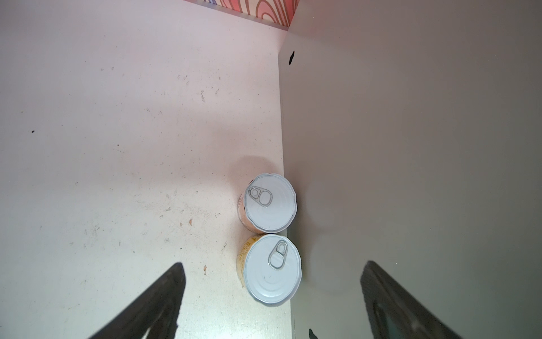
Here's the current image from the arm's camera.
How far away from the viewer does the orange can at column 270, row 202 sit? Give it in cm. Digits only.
25.3

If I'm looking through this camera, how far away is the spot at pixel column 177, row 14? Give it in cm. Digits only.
37.2

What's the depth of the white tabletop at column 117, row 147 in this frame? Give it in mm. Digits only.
272

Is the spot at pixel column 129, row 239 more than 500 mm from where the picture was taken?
No

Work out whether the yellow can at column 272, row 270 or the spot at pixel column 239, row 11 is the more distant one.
spot at pixel column 239, row 11

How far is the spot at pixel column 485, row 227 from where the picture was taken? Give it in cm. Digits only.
9.4

